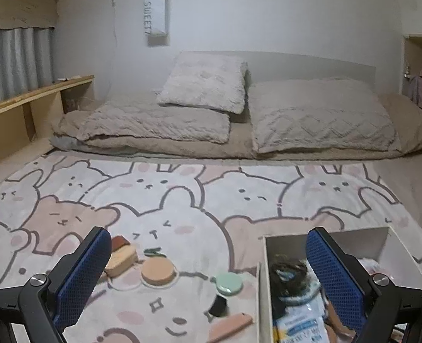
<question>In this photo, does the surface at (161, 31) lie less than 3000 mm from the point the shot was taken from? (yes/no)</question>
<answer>Yes</answer>
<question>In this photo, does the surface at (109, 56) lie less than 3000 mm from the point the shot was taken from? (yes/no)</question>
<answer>Yes</answer>
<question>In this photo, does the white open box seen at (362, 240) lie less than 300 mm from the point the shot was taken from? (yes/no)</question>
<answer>No</answer>
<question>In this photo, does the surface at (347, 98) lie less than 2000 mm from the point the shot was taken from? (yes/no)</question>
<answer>Yes</answer>
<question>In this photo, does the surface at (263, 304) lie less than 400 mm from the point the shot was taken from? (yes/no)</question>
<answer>Yes</answer>
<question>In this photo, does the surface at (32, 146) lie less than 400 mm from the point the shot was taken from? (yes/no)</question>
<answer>No</answer>
